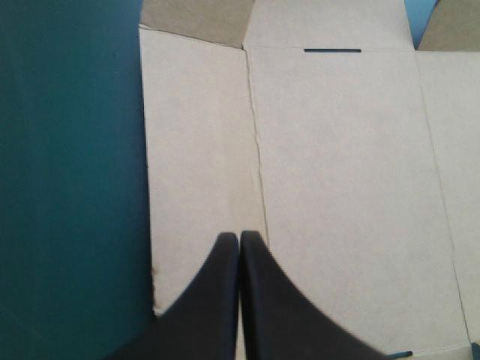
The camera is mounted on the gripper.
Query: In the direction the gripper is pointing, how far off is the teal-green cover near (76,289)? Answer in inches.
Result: 4.9 in
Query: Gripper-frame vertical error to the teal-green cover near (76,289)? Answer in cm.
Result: down 11.4 cm
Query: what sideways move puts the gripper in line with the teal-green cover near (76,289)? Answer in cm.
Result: left 11.9 cm
